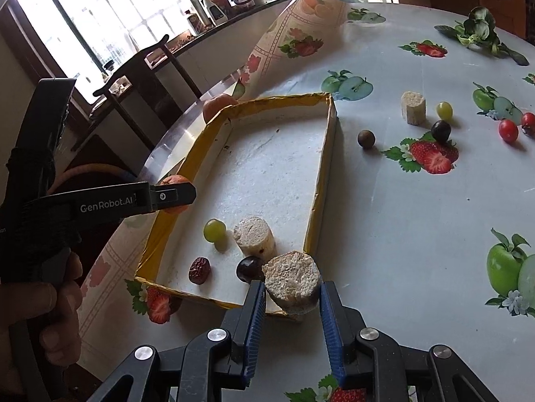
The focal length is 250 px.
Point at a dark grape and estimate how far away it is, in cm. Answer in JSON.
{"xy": [249, 268], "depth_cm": 21.2}
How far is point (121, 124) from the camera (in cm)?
92.7
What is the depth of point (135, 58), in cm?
79.2
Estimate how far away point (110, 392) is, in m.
0.04
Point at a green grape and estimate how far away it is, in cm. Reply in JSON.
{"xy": [444, 110], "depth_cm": 25.3}
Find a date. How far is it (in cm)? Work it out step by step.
Pixel: (199, 270)
Opposite edges: (193, 283), (206, 258)
Size in pixels = √((206 - 193)² + (283 - 258)²) = 28 px
Real size ≈ 2.9 cm
Depth = focal length · real size / size in pixels = 250 · 2.9 / 28 = 25.9 cm
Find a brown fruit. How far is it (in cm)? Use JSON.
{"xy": [365, 138], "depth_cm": 26.6}
